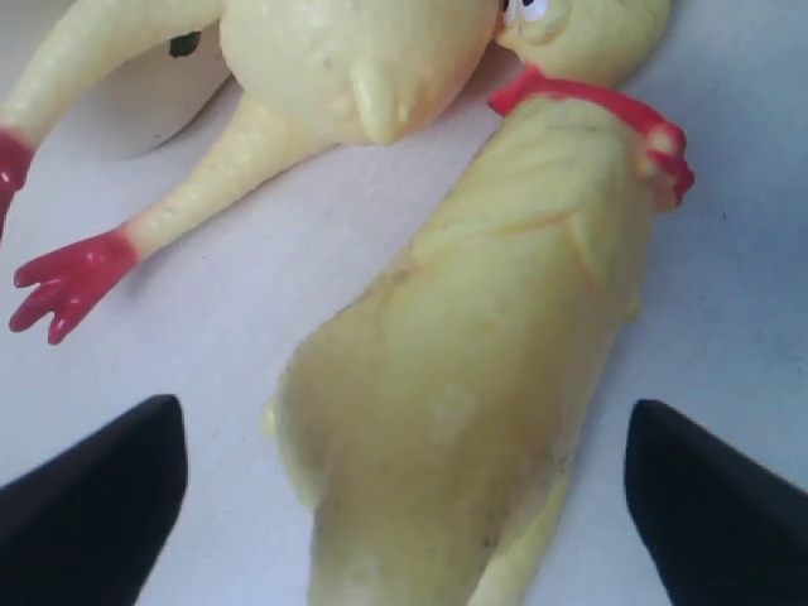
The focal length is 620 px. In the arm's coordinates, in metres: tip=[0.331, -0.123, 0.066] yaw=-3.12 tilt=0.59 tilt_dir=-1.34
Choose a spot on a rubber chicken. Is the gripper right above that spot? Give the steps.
Rubber chicken: pixel (332, 72)
Where the gripper would land: (410, 440)
Gap right in the image ≈ -0.023 m
Gap up in the image ≈ 0.092 m
Image right, in the arm's axes = (cos(yaw), sin(yaw)) = (cos(-3.12), sin(-3.12)) = (-1.000, -0.022)
Image up, in the arm's axes = (-sin(yaw), cos(yaw)) = (0.022, -1.000)
Move = gap right × image right + gap up × image up = -0.023 × (-1.000, -0.022) + 0.092 × (0.022, -1.000) = (0.025, -0.091) m
Goal = tip + move = (0.331, -0.123) + (0.025, -0.091) = (0.356, -0.214) m
Distance to move = √(0.025² + (-0.091)²) = 0.094 m
Lined up (within 0.02 m)? 0.094 ≥ 0.02, so no
